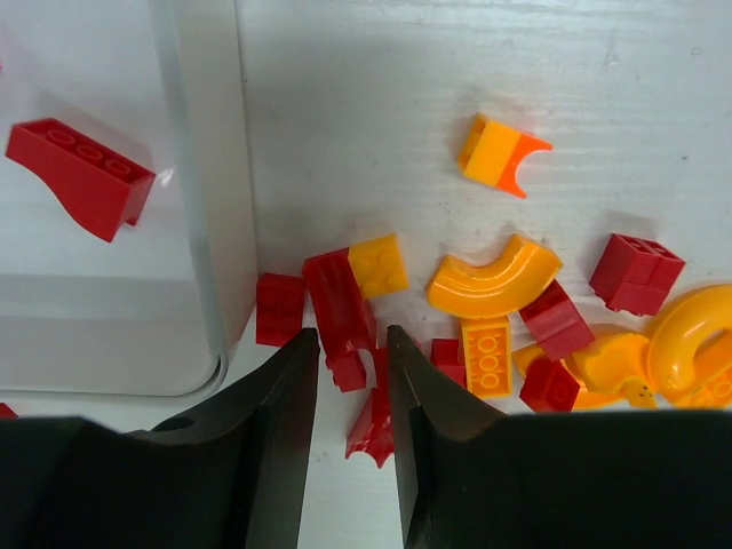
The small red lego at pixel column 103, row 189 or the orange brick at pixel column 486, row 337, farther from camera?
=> The orange brick
